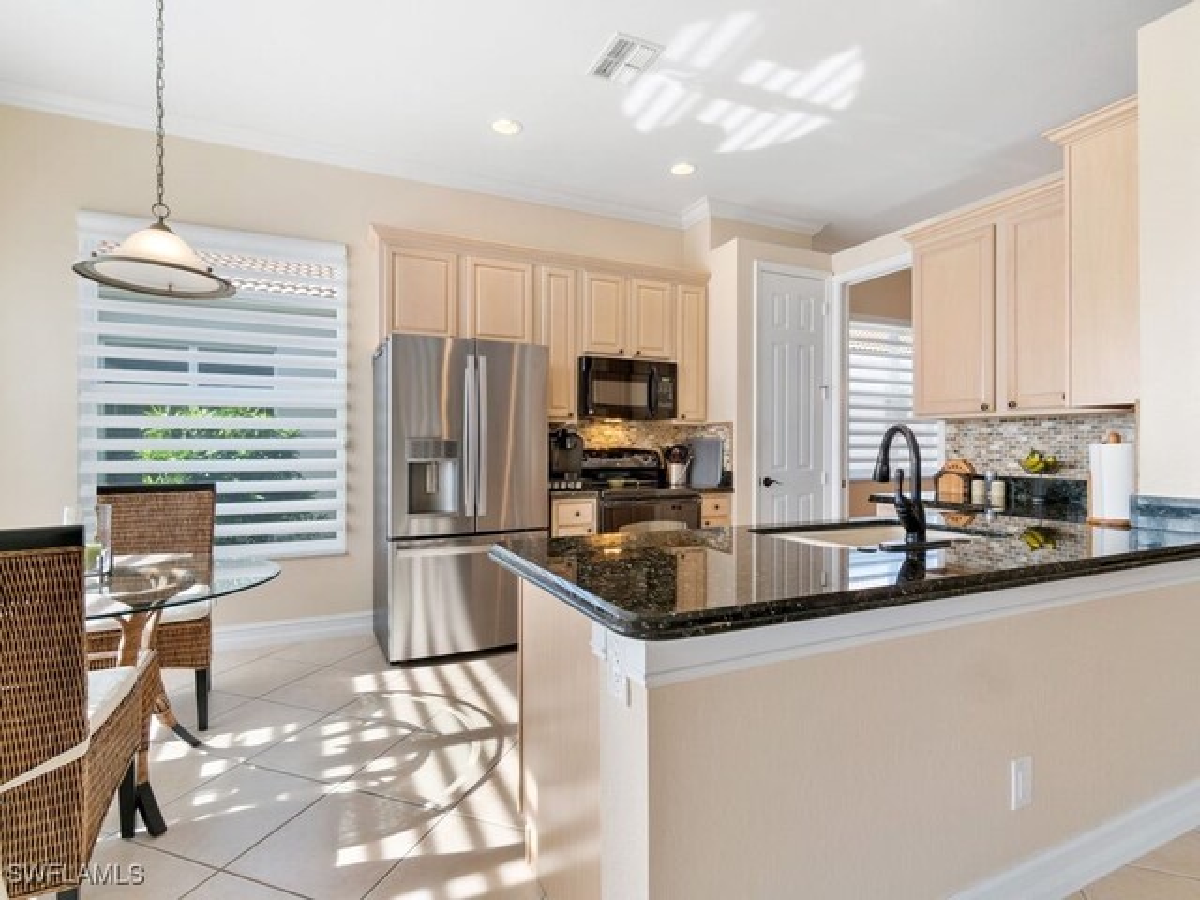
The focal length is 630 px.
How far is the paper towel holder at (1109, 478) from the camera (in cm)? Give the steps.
Endpoints: (1112, 431), (1112, 526)
Physical span ≈ 37.9 cm
Apparent span = 526 - 431 = 95 px
Depth = focal length * physical span / apparent span = 630 * 37.9 / 95 = 251.3 cm
